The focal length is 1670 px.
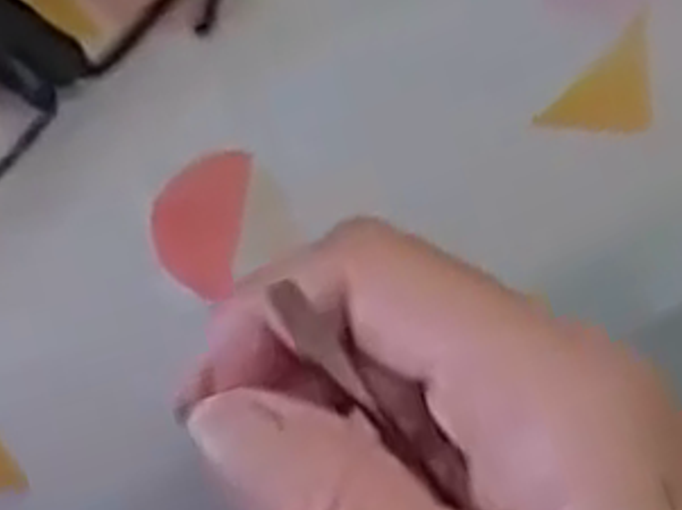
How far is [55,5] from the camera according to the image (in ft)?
1.307

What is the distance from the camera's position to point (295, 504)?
26.3 centimetres

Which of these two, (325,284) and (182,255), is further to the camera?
(182,255)

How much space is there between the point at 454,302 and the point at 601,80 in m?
0.146

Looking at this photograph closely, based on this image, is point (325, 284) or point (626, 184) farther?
point (626, 184)

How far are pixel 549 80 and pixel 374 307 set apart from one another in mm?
148

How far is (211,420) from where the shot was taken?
0.880 feet

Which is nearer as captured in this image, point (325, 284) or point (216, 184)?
point (325, 284)

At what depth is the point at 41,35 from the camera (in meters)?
0.386

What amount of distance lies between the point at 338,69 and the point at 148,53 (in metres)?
0.045

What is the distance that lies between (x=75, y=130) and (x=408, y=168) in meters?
0.077

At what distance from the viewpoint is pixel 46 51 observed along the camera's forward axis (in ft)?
1.260

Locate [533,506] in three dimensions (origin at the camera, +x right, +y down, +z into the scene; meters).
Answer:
(0.029, 0.039, 0.258)

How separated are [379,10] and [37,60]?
83mm

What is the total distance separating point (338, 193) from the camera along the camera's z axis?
15.19 inches

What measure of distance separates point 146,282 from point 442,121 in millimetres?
80

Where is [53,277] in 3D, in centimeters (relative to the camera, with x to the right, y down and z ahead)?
(-6.4, 0.5, 36.9)

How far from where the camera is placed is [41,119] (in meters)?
0.382

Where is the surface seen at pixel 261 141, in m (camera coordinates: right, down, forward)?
(-0.018, -0.026, 0.388)

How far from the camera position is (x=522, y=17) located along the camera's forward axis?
16.05 inches

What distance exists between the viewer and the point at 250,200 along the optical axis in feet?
1.251
